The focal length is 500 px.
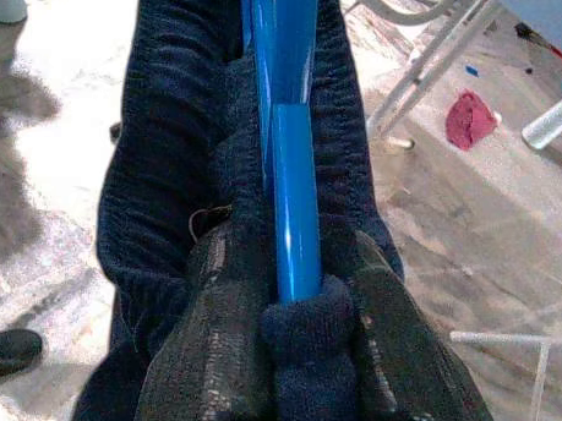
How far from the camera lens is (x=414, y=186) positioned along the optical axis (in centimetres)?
129.2

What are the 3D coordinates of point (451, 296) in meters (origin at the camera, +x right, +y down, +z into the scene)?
(0.385, 0.198, 1.151)

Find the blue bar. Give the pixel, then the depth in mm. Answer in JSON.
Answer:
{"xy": [295, 125], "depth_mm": 82}

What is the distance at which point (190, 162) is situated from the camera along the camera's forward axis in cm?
12.1

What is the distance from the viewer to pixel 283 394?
0.198ft

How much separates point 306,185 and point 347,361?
0.028 meters

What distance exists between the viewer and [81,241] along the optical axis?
89.7 cm

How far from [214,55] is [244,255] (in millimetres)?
75

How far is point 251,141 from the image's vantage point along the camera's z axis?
110 millimetres

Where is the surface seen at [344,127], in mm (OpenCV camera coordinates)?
(15, -19, 118)

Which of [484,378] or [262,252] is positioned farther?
[484,378]

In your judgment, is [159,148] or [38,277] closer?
[159,148]

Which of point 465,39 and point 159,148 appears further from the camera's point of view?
point 465,39

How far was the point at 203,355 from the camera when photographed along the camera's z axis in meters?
0.058

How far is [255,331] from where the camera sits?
0.207 ft

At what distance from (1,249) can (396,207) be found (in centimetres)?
86.6

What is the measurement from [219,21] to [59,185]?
35.39 inches

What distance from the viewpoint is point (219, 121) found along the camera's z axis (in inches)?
4.83
